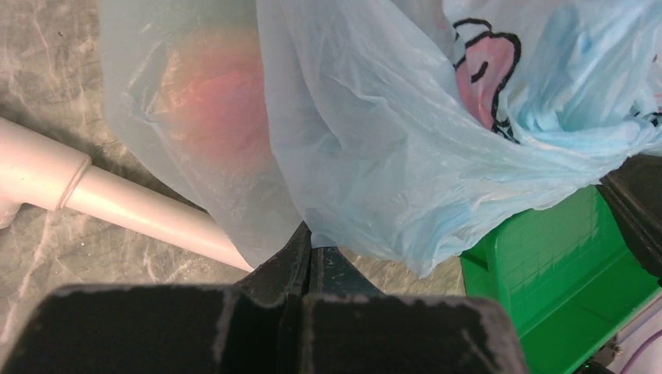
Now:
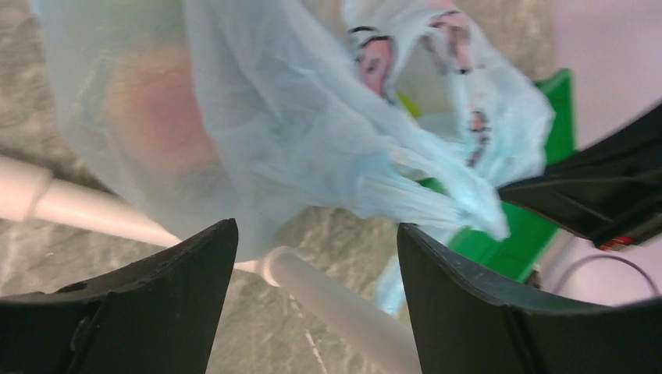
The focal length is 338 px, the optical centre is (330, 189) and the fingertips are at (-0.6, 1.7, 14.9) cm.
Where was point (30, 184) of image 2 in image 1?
[67, 170]
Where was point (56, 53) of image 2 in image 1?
[111, 32]
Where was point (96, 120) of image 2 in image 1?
[147, 112]
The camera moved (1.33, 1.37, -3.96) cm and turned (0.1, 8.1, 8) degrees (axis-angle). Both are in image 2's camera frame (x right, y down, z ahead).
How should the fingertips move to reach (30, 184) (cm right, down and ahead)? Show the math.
Same point in image 1: (67, 170)
Lens distortion: small
Without the rotation = (67, 170) rotated by (-0.1, -8.1, -8) degrees = (-20, 213)
Parallax in x = -20 - 30 = -50 px
Pixels from centre = -20 - 330 = -350 px
Depth = (focal length * move right - pixels from centre * move ahead) / parallax = (338 * 1.33 - (-350) * (-3.96)) / (-50) = (449.54 - 1386) / (-50) = -936.46 / (-50) = 18.7 cm
Right of the camera ~ -16.8 cm
Down from the camera ~ -0.3 cm
Offset = (right, down, depth) - fingertips = (-16.8, -0.3, 18.7) - (-0.6, 1.7, 14.9) = (-16.2, -2.0, 3.8) cm
Between the fingers? no
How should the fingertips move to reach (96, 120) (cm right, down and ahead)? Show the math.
Same point in image 1: (147, 112)
Lens distortion: small
Without the rotation = (147, 112) rotated by (-0.1, -8.1, -8) degrees = (70, 137)
Parallax in x = 70 - 96 = -26 px
Pixels from centre = 70 - 330 = -260 px
Depth = (focal length * move right - pixels from centre * move ahead) / parallax = (338 * 1.33 - (-260) * (-3.96)) / (-26) = (449.54 - 1029.6) / (-26) = -580.06 / (-26) = 22.3 cm
Right of the camera ~ -15.6 cm
Down from the camera ~ -4.6 cm
Offset = (right, down, depth) - fingertips = (-15.6, -4.6, 22.3) - (-0.6, 1.7, 14.9) = (-15.0, -6.3, 7.4) cm
Between the fingers? no
